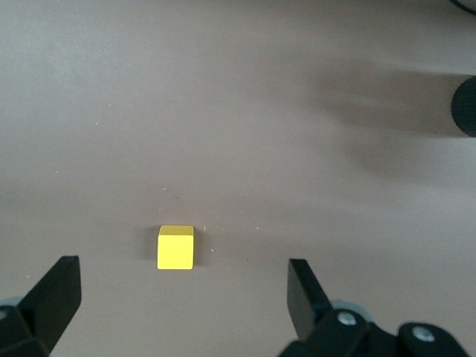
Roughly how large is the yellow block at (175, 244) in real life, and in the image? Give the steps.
Real size ≈ 6.1 cm
Edges: (175, 225), (175, 268)
Apparent size = 268 - 225 = 43 px
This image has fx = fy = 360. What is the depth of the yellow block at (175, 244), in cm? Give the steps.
Depth = focal length * real size / apparent size = 360 * 6.1 / 43 = 51.1 cm
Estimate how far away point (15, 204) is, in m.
0.537
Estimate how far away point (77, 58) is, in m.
0.528
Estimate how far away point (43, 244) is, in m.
0.540
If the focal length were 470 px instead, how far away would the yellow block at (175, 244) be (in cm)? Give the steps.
Depth = focal length * real size / apparent size = 470 * 6.1 / 43 = 66.7 cm
